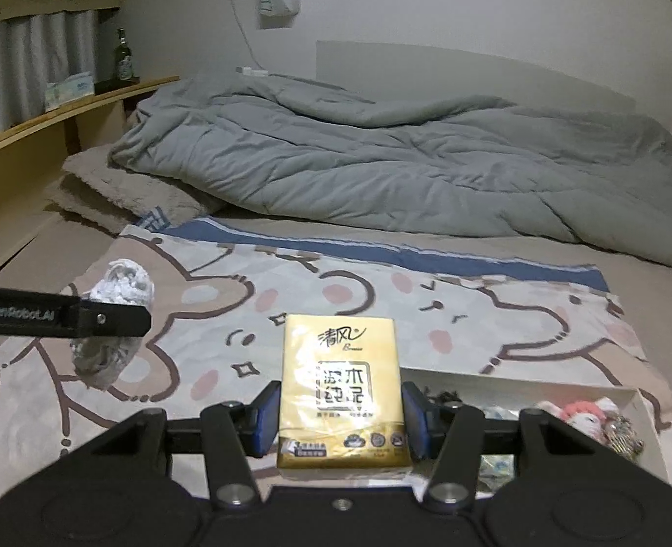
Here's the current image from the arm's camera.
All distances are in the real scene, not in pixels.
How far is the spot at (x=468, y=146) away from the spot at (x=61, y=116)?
About 110.7 cm apart.
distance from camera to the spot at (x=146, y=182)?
The spot at (x=146, y=182) sits about 74.5 cm away.
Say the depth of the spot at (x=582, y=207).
About 67.6 cm from the camera.
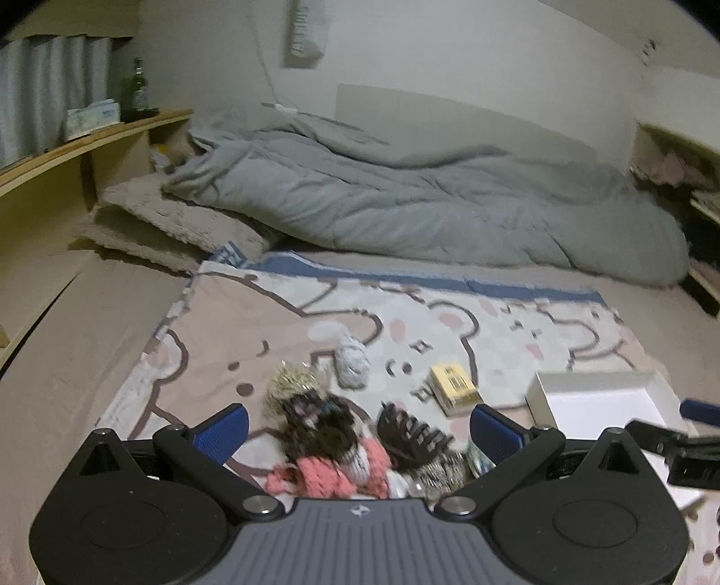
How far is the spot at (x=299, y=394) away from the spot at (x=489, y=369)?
About 30.9 cm apart.
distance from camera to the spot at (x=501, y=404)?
The spot at (x=501, y=404) sits about 45.7 cm away.
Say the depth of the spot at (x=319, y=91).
About 99.9 cm from the camera.
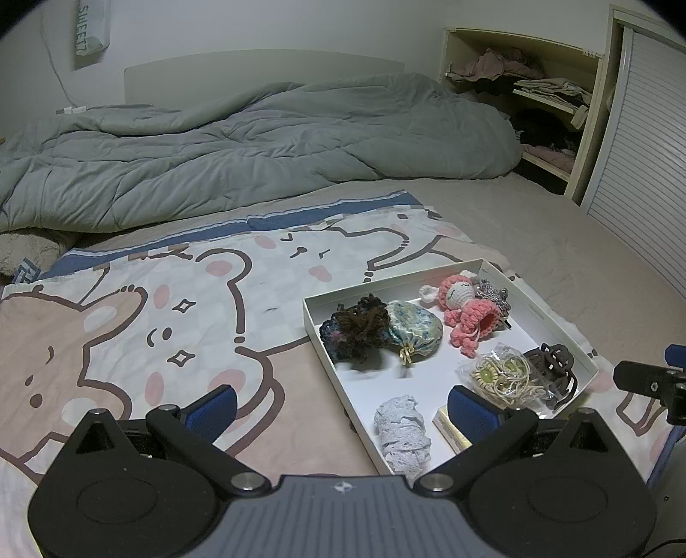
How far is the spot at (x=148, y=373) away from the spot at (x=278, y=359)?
About 17.1 cm apart.
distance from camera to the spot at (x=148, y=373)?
The spot at (x=148, y=373) sits about 34.5 cm away.
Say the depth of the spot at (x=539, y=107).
About 105.2 cm from the camera.
